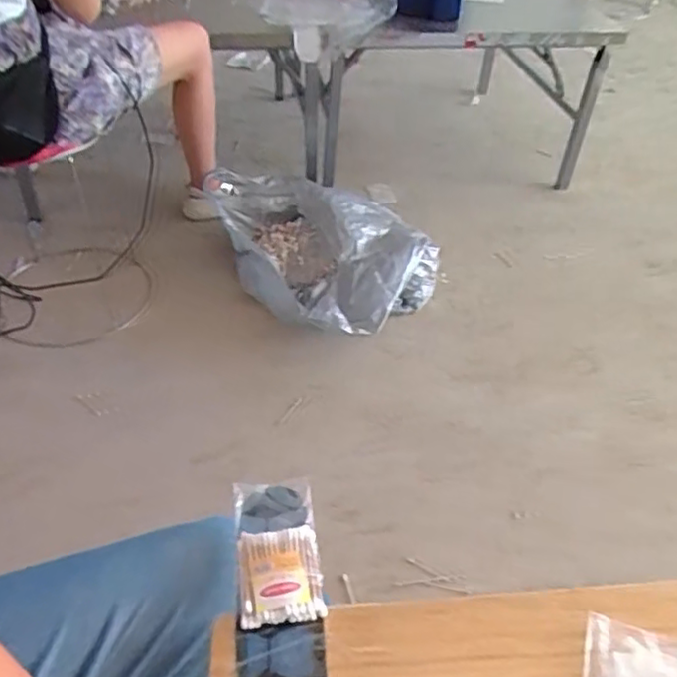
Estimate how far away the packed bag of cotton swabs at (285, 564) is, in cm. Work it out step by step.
Edge pixels: (274, 485), (283, 624)
Physical size ≈ 10.9 cm
Size in the image = sqrt((283 - 274)^2 + (624 - 485)^2) = 139 px
Focal length ≈ 640 px
Depth = focal length * physical size / size in the image = 640 * 10.9 / 139 = 50.2 cm
